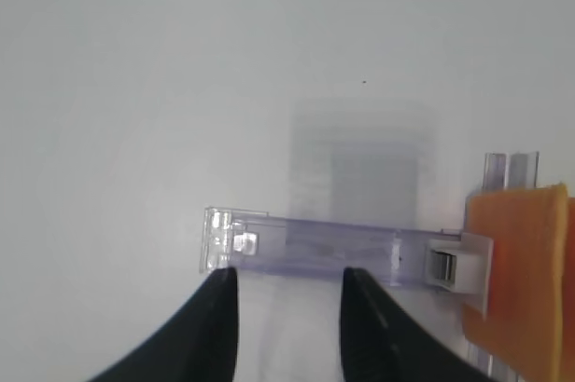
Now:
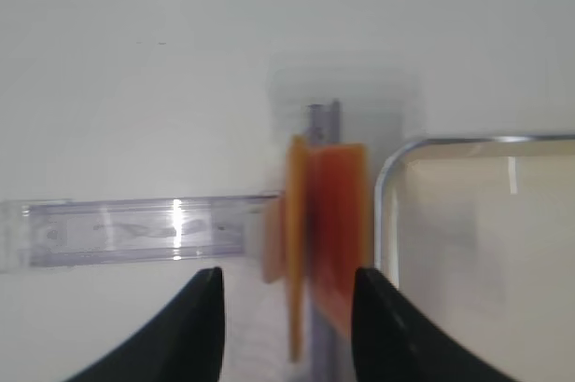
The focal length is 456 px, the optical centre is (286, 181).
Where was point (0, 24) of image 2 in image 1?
[232, 52]
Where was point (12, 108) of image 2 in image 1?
[232, 127]
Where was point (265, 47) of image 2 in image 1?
[464, 98]
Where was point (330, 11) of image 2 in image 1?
[528, 74]
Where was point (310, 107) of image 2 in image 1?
[498, 158]
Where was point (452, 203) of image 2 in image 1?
out of view
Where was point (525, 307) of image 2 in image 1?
out of view
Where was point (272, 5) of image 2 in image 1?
[475, 62]
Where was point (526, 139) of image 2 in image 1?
out of view
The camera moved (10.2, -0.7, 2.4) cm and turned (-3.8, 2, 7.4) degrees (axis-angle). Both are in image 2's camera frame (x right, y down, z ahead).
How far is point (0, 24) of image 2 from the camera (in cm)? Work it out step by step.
Same point in image 1: (232, 52)
Lens distortion: small
Without the rotation = (232, 52) rotated by (3.8, -2, -7.4) degrees = (196, 27)
Disparity in x = 196 − 0 = 196 px
Pixels from centre = 196 − 286 = -90 px
Depth = (focal length × move right − pixels from centre × move ahead) / disparity = (456 × 10.2 − (-90) × 2.4) / 196 = (4651.2 − (-216)) / 196 = 4867.2 / 196 = 24.8 cm
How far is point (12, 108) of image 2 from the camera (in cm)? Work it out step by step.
Same point in image 1: (232, 127)
Lens distortion: small
Without the rotation = (232, 127) rotated by (3.8, -2, -7.4) degrees = (207, 104)
Disparity in x = 207 − 12 = 195 px
Pixels from centre = 207 − 286 = -79 px
Depth = (focal length × move right − pixels from centre × move ahead) / disparity = (456 × 10.2 − (-79) × 2.4) / 195 = (4651.2 − (-189.6)) / 195 = 4840.8 / 195 = 24.8 cm
